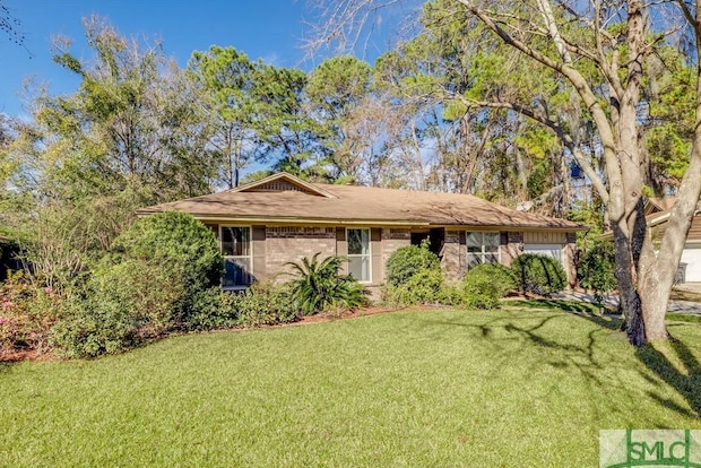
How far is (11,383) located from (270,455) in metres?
4.14

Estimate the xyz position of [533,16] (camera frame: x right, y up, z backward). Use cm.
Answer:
(371, 442, -763)

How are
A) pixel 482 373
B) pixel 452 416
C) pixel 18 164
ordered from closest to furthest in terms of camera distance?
pixel 452 416, pixel 482 373, pixel 18 164

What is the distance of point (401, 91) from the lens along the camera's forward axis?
840 cm

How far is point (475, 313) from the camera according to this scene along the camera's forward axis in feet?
31.3

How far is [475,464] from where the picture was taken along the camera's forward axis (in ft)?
9.84

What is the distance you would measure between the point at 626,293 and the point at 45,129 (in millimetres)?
22436

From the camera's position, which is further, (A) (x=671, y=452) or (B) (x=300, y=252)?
(B) (x=300, y=252)

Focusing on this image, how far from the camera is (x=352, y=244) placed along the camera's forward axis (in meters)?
12.4

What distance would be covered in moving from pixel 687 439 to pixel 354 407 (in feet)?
10.1

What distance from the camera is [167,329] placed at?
7997 millimetres

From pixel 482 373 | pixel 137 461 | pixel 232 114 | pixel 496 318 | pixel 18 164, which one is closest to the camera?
pixel 137 461

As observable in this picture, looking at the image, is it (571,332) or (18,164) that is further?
(18,164)

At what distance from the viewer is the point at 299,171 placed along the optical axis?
25237mm

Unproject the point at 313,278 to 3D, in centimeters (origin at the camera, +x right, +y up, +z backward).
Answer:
(-97, -118, -991)

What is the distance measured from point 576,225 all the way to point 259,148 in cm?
1921

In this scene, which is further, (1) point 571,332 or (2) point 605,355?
(1) point 571,332

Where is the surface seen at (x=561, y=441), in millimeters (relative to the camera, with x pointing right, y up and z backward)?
(1871, -1841, -3305)

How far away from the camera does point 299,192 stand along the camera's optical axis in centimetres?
1445

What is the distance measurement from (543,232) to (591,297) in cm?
333

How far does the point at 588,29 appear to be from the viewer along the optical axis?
8.14m

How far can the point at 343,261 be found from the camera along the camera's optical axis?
11.2m

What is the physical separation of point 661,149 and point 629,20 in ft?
52.2
